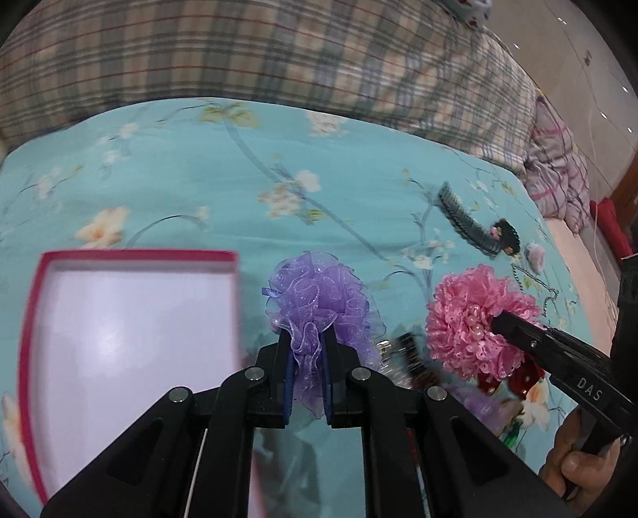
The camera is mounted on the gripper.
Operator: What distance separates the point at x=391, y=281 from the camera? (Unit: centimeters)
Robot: 25.6
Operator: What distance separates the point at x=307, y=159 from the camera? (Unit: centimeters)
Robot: 28.8
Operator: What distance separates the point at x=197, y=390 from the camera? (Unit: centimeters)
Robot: 15.1
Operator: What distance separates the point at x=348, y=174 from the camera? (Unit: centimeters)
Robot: 30.0
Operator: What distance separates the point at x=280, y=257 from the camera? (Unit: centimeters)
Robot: 23.9
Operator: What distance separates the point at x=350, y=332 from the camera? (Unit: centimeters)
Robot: 11.7
